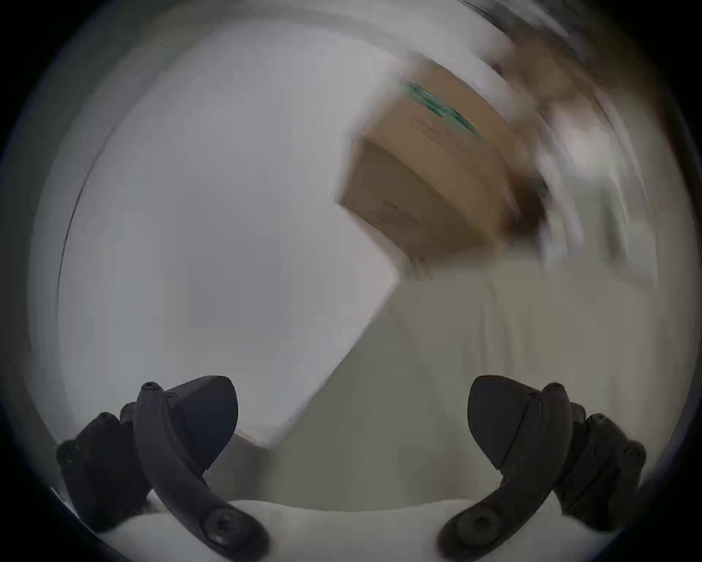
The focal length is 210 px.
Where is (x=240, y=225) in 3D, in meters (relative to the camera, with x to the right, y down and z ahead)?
(-0.575, -0.291, 0.954)

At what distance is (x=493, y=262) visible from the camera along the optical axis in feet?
1.758

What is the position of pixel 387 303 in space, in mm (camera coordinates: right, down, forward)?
(194, 118, 1100)

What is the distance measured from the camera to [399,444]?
408 mm

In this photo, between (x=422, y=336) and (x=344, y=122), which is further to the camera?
(x=344, y=122)

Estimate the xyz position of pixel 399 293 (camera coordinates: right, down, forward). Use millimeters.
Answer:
(261, 68, 1106)

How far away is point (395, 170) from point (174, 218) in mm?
1200

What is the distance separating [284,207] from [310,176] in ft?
0.696

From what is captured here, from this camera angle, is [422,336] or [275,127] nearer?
[422,336]

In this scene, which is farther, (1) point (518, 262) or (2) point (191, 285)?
(2) point (191, 285)

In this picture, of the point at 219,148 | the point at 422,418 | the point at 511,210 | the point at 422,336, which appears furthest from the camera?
the point at 219,148

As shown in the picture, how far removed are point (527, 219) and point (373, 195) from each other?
56.4 centimetres

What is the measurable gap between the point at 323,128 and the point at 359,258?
77.0 cm

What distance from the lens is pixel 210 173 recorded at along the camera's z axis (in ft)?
2.913

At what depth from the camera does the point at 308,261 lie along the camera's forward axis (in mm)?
1026

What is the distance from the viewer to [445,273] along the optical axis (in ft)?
2.916

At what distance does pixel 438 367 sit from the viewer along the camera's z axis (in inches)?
20.95

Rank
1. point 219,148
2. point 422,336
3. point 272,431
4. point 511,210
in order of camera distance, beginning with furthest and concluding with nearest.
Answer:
point 272,431
point 219,148
point 422,336
point 511,210

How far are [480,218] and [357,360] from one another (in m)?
0.829

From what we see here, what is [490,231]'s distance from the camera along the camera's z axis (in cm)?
49.7

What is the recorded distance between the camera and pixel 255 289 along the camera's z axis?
0.997 meters

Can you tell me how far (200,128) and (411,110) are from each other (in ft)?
4.136

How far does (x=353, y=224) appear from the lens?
1043mm
